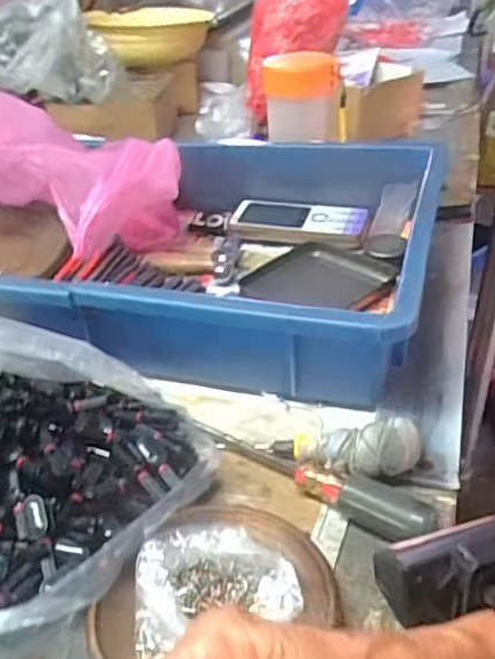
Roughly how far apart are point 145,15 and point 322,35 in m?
0.334

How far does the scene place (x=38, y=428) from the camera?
1.221 feet

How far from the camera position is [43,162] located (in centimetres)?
49.6

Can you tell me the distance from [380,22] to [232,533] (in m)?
1.177

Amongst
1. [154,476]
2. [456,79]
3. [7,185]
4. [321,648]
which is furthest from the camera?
[456,79]

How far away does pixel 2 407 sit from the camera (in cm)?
37.6

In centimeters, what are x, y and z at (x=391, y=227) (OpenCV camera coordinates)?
(11.9, -8.3, 56.6)

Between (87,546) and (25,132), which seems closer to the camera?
(87,546)

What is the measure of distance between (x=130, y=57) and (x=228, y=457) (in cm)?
71.0

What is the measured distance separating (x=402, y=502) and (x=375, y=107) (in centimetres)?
57.3

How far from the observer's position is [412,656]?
210mm

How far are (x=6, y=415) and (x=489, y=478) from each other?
3.380 feet

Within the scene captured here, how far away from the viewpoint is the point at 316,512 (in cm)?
36.5

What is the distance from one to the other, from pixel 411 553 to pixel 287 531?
77mm

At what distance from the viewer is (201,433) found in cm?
41.1

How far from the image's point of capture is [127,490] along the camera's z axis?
36.1 centimetres

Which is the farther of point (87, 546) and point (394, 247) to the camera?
point (394, 247)

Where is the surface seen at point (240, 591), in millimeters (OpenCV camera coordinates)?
(-3, 125, 309)

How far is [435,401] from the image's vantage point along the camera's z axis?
1.390 ft

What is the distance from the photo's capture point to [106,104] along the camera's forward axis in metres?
0.832

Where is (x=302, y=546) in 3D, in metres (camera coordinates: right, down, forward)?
(0.027, 0.108, 0.324)

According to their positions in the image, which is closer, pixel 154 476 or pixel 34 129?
pixel 154 476

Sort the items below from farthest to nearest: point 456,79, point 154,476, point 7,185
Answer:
1. point 456,79
2. point 7,185
3. point 154,476
